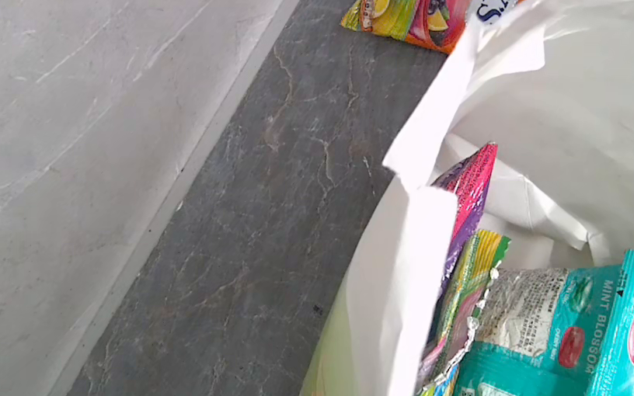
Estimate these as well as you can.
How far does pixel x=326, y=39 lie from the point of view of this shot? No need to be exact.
Depth: 48 cm.
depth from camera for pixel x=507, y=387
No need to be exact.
Close to 23 cm.
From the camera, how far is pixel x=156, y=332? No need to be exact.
Somewhere near 46 cm.
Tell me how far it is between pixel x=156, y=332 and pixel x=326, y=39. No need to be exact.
The distance is about 28 cm.
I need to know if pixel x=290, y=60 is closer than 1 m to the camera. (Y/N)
Y
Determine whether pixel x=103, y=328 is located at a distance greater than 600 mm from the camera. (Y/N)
N
